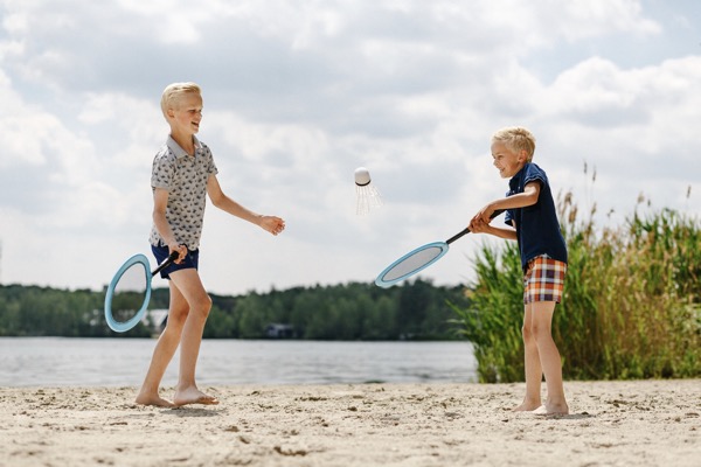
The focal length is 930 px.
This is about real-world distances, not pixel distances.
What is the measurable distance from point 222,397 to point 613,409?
2.84 m

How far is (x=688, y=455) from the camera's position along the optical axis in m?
3.78

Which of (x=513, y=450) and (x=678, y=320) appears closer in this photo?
(x=513, y=450)

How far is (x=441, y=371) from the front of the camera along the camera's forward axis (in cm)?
1928

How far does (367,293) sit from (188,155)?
2182 inches

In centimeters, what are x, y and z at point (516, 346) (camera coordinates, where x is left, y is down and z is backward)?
(-171, 116, -956)

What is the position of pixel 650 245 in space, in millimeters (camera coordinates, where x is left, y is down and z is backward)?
(-3497, 143, -10867)

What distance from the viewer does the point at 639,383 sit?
28.2 ft

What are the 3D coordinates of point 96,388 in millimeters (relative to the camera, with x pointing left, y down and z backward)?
(2159, 1315, -7914)

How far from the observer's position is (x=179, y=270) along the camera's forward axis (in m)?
5.43

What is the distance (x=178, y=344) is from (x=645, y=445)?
293cm

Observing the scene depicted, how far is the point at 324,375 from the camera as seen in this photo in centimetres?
1720

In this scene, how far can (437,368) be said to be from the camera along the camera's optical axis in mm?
22266

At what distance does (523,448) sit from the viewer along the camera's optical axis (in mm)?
3873

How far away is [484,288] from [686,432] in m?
5.76

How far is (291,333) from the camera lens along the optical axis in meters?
72.6

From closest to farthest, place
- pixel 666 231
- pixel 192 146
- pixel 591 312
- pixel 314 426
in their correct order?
1. pixel 314 426
2. pixel 192 146
3. pixel 591 312
4. pixel 666 231

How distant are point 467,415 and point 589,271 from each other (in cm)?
481

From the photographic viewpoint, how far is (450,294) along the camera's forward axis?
34.6 feet

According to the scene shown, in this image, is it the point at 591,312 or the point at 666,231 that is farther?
the point at 666,231

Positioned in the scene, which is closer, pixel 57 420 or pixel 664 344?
pixel 57 420

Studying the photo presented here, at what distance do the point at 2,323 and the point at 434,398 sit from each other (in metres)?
62.9

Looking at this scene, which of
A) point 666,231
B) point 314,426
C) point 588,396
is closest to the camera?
point 314,426
